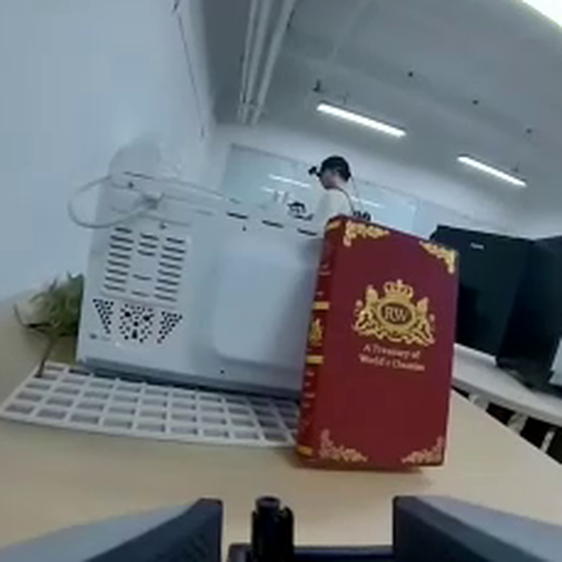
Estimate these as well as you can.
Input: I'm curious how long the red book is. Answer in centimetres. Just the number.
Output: 28.0
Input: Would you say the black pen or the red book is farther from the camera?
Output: red book
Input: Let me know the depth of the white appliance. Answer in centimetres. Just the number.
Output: 44.8
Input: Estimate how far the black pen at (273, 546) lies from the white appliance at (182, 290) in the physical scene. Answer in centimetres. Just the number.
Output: 38.6
